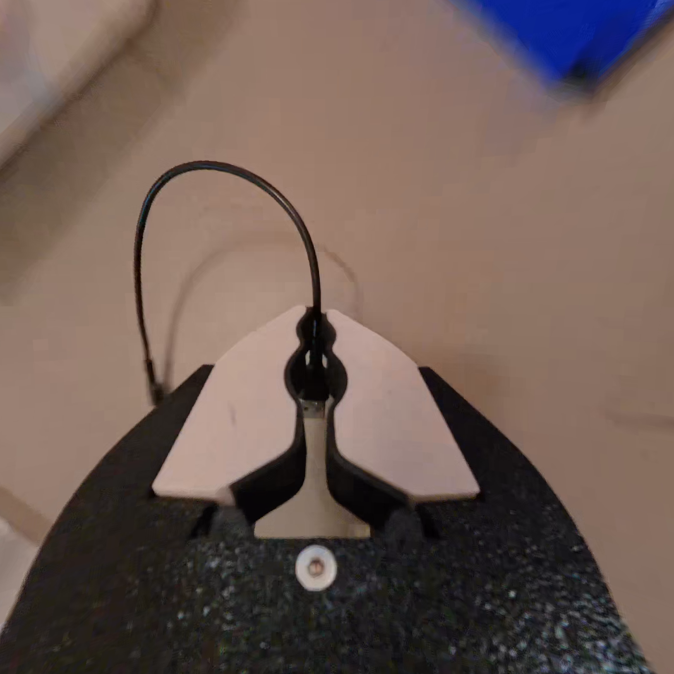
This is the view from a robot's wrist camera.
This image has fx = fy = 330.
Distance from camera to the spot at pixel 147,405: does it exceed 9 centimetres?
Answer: Yes.
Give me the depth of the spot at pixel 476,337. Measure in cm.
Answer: 21.0 centimetres.
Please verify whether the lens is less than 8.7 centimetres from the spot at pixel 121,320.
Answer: No.
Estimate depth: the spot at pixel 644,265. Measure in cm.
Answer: 21.2 centimetres.
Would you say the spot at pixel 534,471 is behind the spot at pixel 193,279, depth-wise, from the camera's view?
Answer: No.
